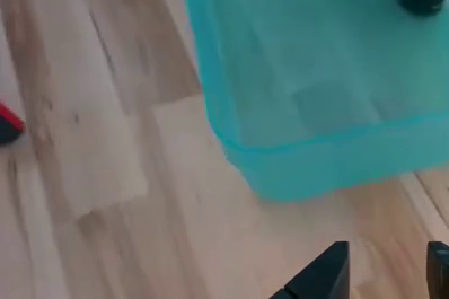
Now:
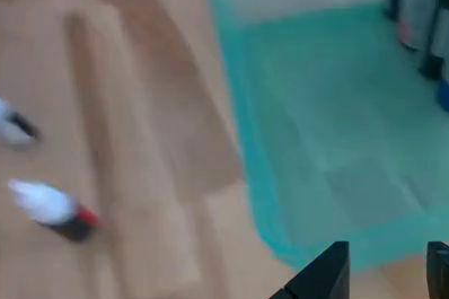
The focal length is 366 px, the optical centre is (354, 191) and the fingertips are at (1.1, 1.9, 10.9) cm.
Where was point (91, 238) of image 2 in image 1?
[14, 139]
